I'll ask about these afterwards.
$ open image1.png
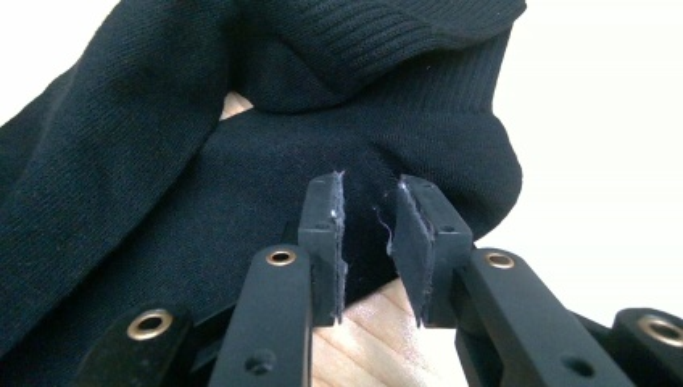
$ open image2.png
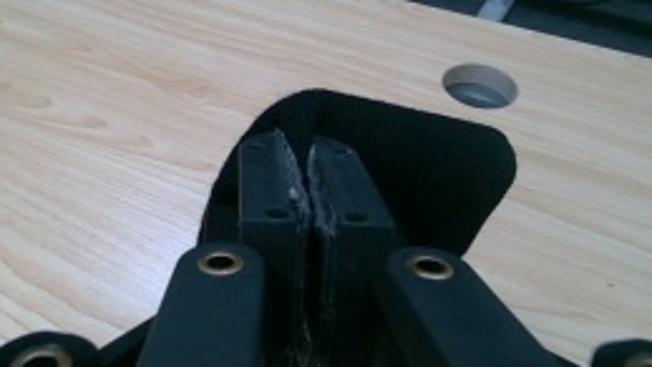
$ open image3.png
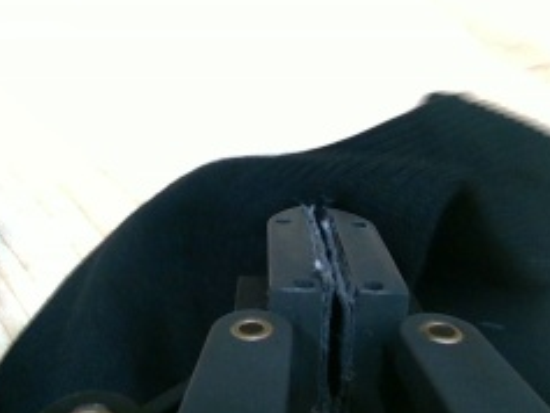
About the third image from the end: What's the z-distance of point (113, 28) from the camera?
About 97mm from the camera.
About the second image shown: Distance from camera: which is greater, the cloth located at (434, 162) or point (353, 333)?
The cloth located at (434, 162) lies farther out.
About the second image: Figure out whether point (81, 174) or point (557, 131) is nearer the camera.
Going with point (81, 174).
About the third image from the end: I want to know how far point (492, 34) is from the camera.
112mm or so.
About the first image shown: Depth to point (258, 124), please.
138mm or so.
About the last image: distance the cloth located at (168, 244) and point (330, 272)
66mm
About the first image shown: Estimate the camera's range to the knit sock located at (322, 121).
Around 131mm.
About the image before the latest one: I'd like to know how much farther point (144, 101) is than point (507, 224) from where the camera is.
It's 51mm deeper.
